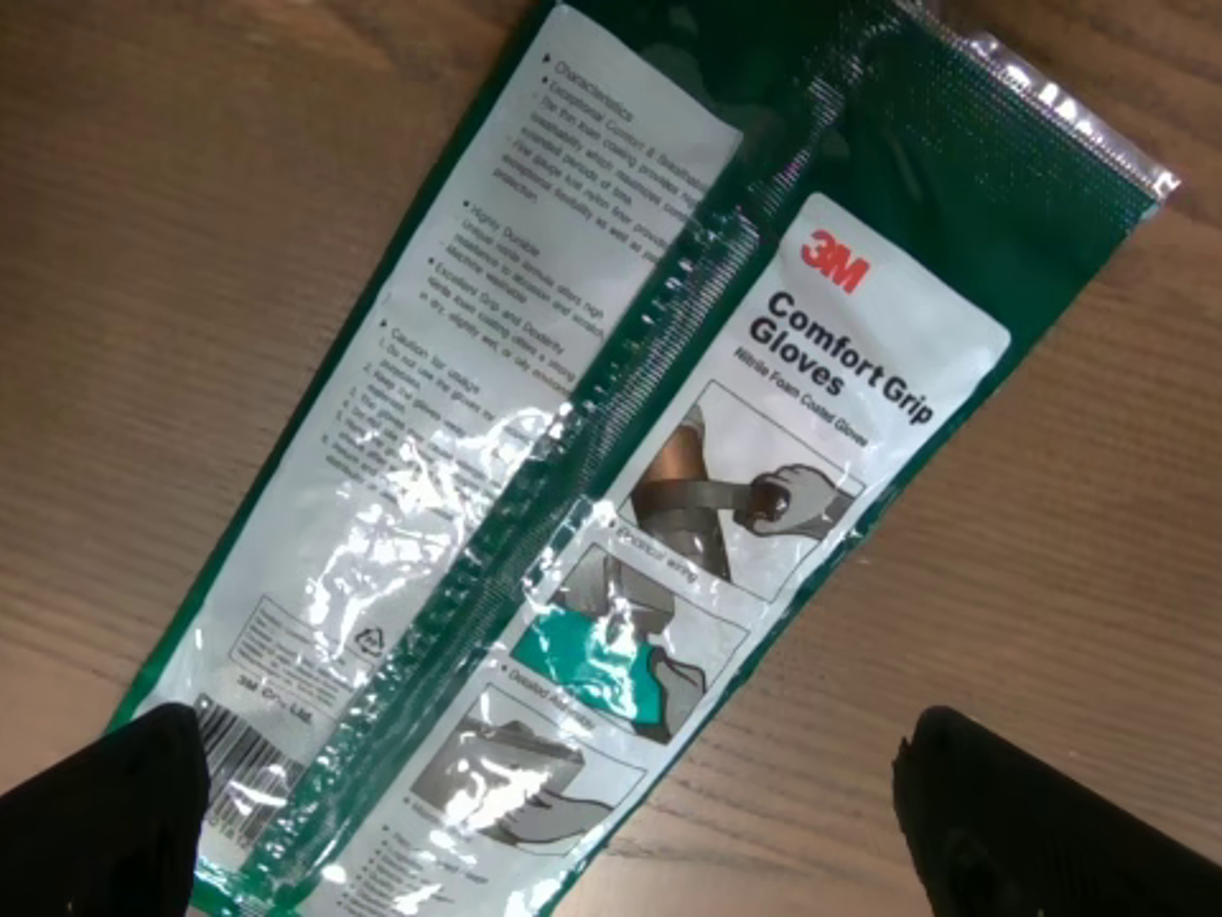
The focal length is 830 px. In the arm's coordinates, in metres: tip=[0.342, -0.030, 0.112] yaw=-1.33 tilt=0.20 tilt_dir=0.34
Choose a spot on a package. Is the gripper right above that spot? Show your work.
Package: pixel (775, 207)
Where the gripper would land: (551, 492)
Gap right in the picture ≈ 0.048 m
Gap up in the picture ≈ 0.065 m
Picture right, in the arm's axes = (cos(yaw), sin(yaw)) = (cos(-1.33), sin(-1.33)) = (0.238, -0.971)
Picture up, in the arm's axes = (-sin(yaw), cos(yaw)) = (0.971, 0.238)
Move = gap right × picture right + gap up × picture up = 0.048 × (0.238, -0.971) + 0.065 × (0.971, 0.238) = (0.075, -0.031) m
Goal = tip + move = (0.342, -0.030) + (0.075, -0.031) = (0.417, -0.061) m
Distance to move = √(0.075² + (-0.031)²) = 0.081 m
Lined up (within 0.02 m)? 0.081 ≥ 0.02, so no
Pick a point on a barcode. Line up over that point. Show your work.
Barcode: pixel (253, 773)
Where the gripper would land: (551, 492)
Gap right in the picture ≈ -0.079 m
Gap up in the picture ≈ -0.084 m
Picture right, in the arm's axes = (cos(yaw), sin(yaw)) = (cos(-1.33), sin(-1.33)) = (0.238, -0.971)
Picture up, in the arm's axes = (-sin(yaw), cos(yaw)) = (0.971, 0.238)
Move = gap right × picture right + gap up × picture up = -0.079 × (0.238, -0.971) + (-0.084) × (0.971, 0.238) = (-0.100, 0.057) m
Goal = tip + move = (0.342, -0.030) + (-0.100, 0.057) = (0.242, 0.027) m
Distance to move = √((-0.100)² + 0.057²) = 0.115 m
Lined up to begin with (within 0.02 m)? 0.115 ≥ 0.02, so no
